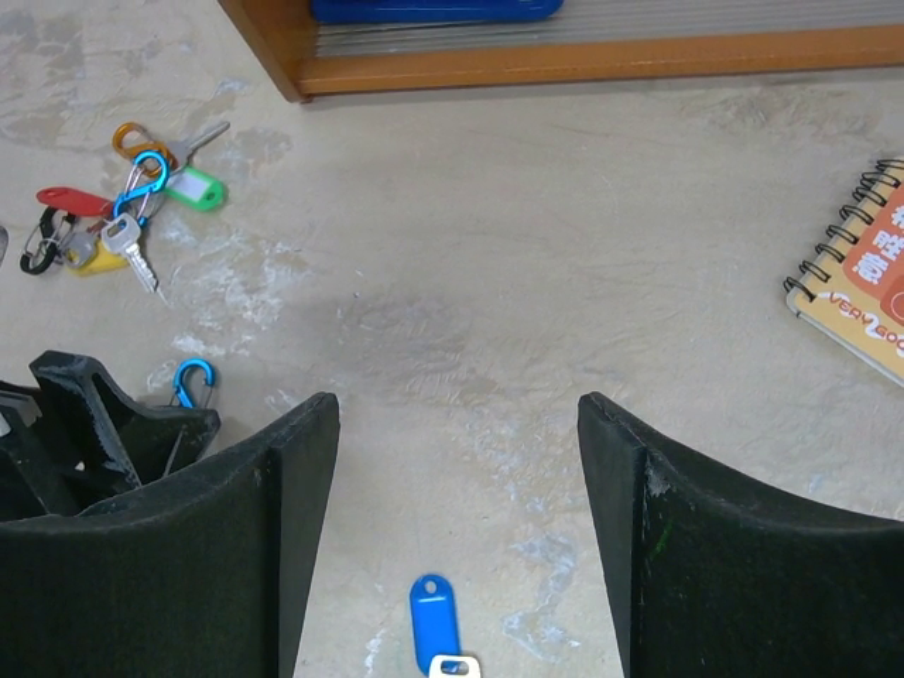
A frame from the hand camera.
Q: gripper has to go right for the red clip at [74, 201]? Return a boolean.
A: false
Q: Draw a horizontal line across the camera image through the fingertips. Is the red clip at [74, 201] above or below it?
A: above
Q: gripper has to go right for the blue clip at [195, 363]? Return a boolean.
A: false
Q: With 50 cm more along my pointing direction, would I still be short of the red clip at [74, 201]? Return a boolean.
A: false
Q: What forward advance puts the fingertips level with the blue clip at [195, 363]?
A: 10.7 cm
